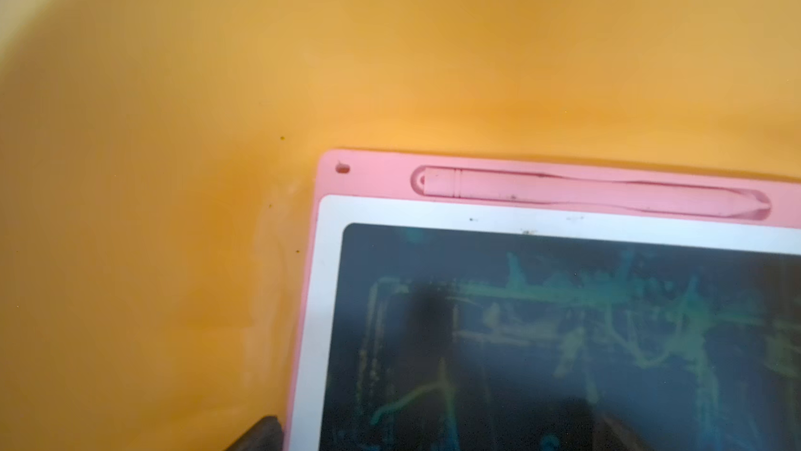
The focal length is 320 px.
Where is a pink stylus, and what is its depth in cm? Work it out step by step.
Location: (437, 182)
Endpoints: (413, 179), (770, 206)
Apparent size = sqrt((770 - 413)^2 + (206 - 179)^2) = 358 px
Actual size: about 11.3 cm
Depth = focal length * actual size / apparent size = 320 * 11.3 / 358 = 10.1 cm
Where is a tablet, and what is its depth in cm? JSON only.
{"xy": [506, 310], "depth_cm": 9.8}
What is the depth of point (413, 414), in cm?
9.4
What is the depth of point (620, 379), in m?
0.096
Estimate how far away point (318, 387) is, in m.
0.094
